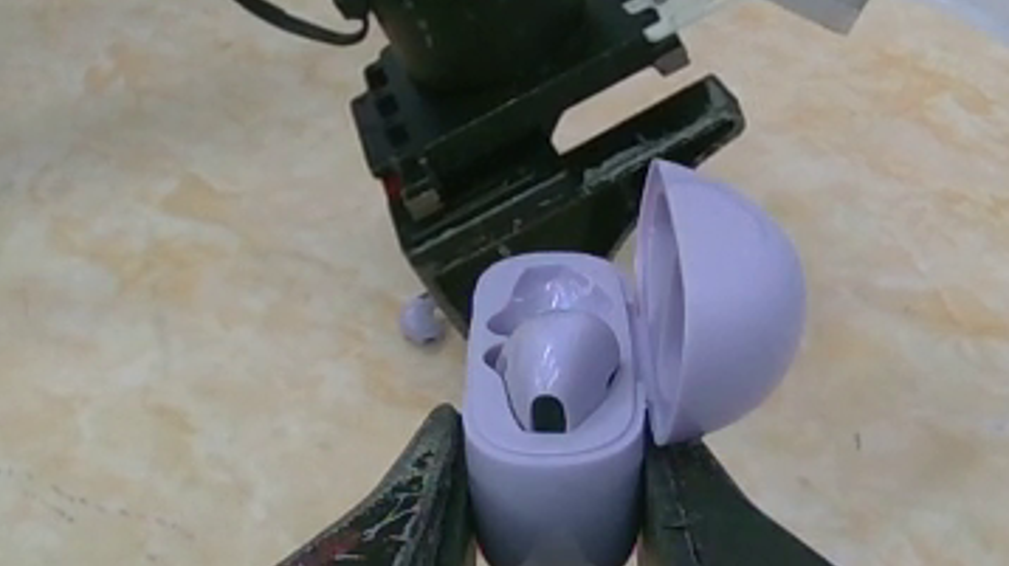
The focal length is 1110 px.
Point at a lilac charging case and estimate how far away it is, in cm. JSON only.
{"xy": [587, 370], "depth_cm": 12.4}
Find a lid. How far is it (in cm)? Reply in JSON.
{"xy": [720, 271], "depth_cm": 12.0}
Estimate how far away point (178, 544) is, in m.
0.324
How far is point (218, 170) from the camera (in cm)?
47.1
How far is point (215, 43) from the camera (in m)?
0.555
